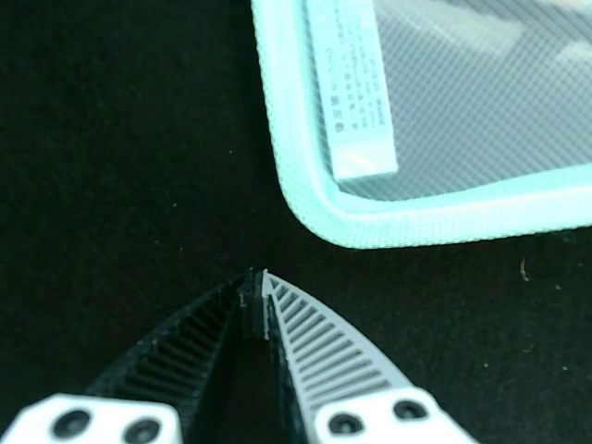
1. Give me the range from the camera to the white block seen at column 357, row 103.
5.6 in, roughly.
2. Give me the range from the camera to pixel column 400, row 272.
6.1 in, roughly.
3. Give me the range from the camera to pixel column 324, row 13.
5.5 in, roughly.
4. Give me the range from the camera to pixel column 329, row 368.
3.7 in, roughly.
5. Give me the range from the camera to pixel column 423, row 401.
3.0 in, roughly.
